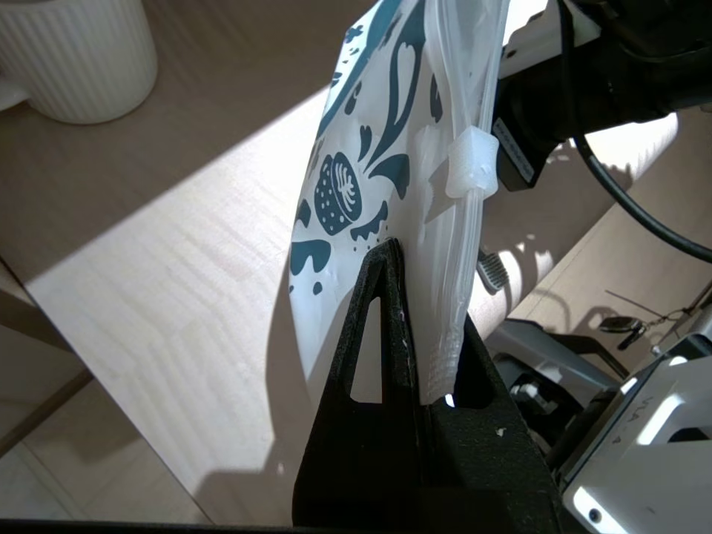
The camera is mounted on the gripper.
### What depth does the camera see pixel (633, 279) at? Give it in metres.
1.215

### Let me know the depth of pixel (444, 377). Give it in metres.
0.086

### Pixel (244, 50) from pixel (608, 312), distance? Give it in metres.
1.119

### Compute the depth of pixel (244, 50) in camera coordinates. Give it in metres.
0.351

